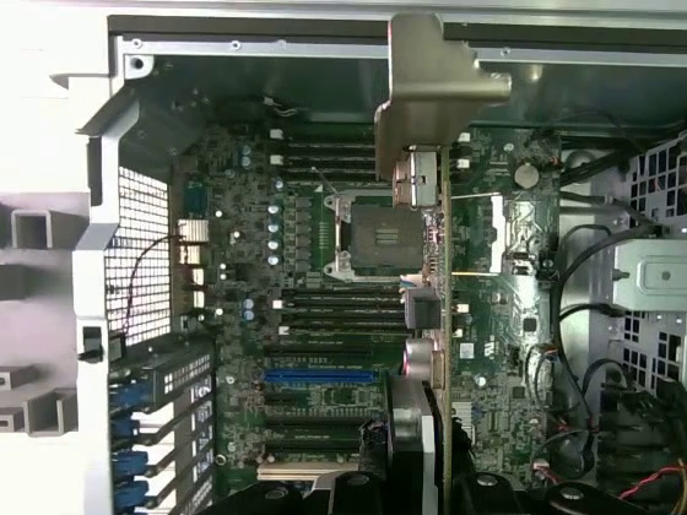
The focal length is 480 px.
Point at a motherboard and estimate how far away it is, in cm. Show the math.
Location: (314, 263)
Endpoints: (195, 309), (544, 290)
Size in pixels = √((544 − 195)² + (309 − 290)²) = 350 px
True size ≈ 28.8 cm
Distance = focal length × true size / size in pixels = 480 × 28.8 / 350 = 39.5 cm
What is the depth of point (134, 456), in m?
0.287
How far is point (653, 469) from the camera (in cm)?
34.2
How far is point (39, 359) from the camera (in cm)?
41.6
